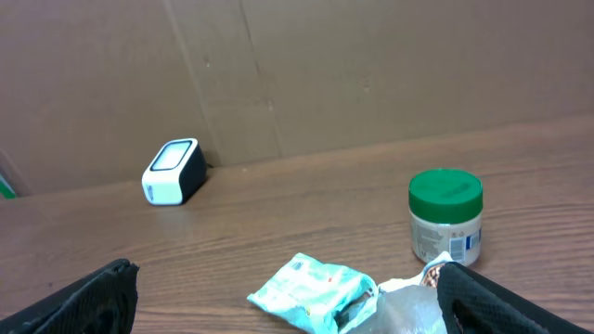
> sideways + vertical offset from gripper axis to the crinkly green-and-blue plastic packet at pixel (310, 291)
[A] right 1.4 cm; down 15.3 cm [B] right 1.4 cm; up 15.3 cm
A
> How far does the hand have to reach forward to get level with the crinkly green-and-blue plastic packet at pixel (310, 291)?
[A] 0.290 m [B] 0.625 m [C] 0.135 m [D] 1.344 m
C
